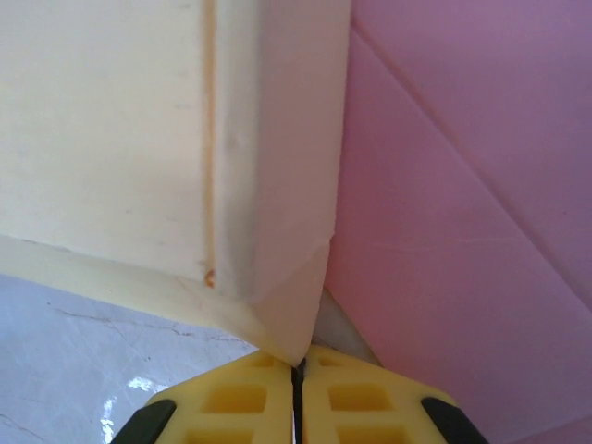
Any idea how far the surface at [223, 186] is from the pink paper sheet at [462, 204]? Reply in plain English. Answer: distance from the surface at [223, 186] to the pink paper sheet at [462, 204] is roughly 4.8 centimetres
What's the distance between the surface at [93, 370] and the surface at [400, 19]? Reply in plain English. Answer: From the surface at [93, 370] to the surface at [400, 19] it is 13.9 centimetres.
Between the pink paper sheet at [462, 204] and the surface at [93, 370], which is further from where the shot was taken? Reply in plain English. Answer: Comparing the surface at [93, 370] with the pink paper sheet at [462, 204], the object at greater depth is the surface at [93, 370].
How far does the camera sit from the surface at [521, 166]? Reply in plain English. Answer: Seen from the camera, the surface at [521, 166] lies at a depth of 6.5 centimetres.
